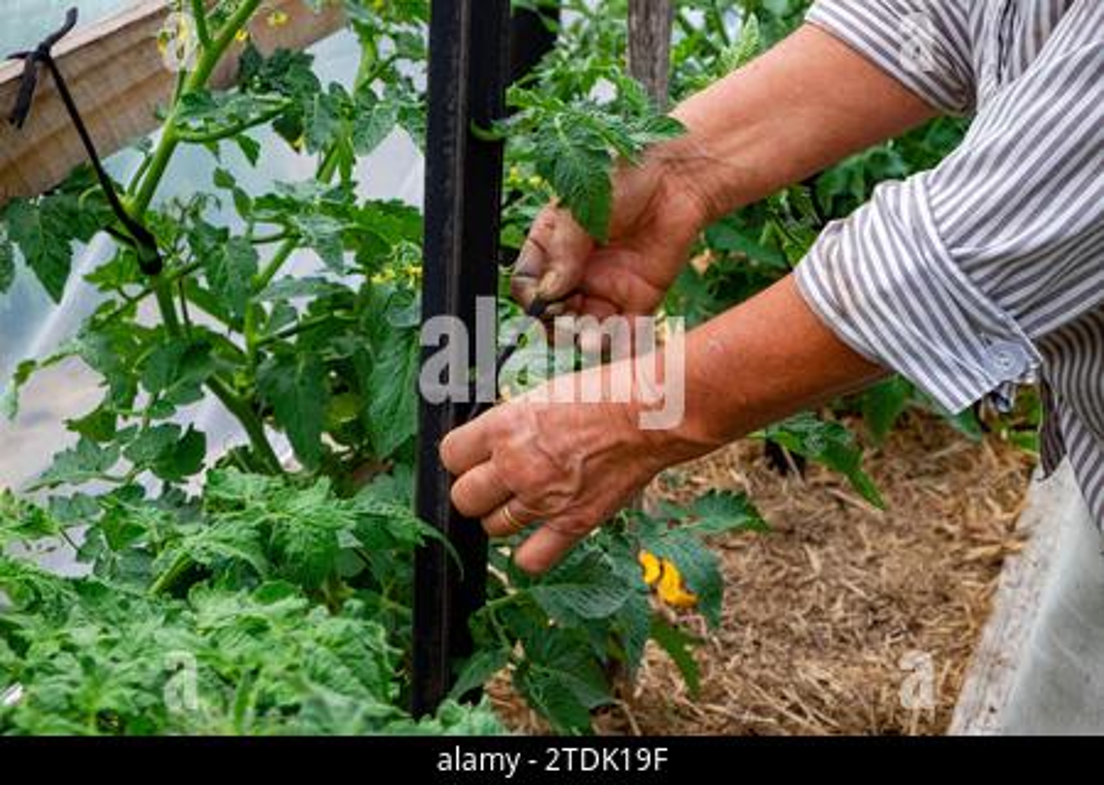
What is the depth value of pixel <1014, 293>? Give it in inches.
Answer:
63.6 inches
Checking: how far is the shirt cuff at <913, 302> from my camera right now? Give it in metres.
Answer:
1.616 metres
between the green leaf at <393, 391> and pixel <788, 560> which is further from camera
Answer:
Pixel <788, 560>
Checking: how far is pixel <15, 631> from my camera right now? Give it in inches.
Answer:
60.1 inches
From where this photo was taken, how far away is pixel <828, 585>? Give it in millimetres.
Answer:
2746 millimetres
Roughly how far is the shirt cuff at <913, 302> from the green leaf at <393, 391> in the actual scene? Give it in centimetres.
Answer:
39.7 centimetres
